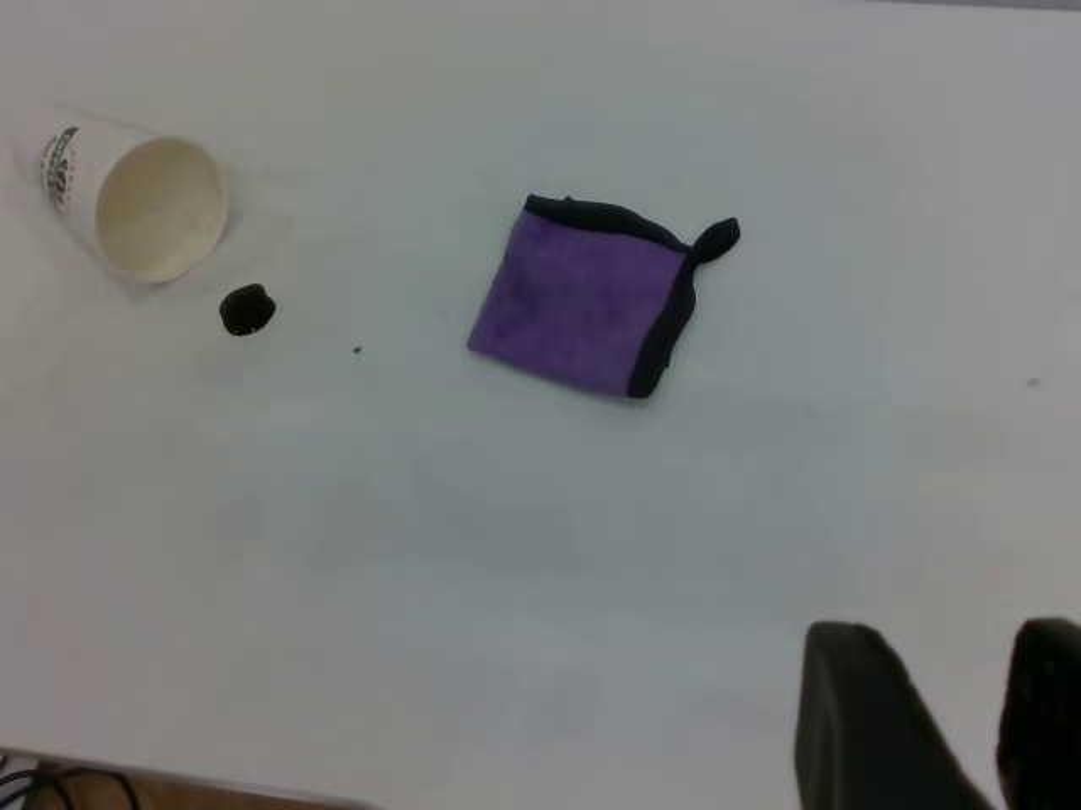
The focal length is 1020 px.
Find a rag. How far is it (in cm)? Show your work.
Pixel: (583, 302)
Endpoints: (506, 246), (688, 319)
Apparent size = √((688 − 506)² + (319 − 246)²) = 196 px
Actual size ≈ 12.0 cm
Depth = focal length × actual size ÷ apparent size = 1020 × 12.0 ÷ 196 = 62.4 cm
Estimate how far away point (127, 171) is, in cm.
59.3
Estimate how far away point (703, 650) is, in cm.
48.7
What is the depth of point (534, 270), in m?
0.608
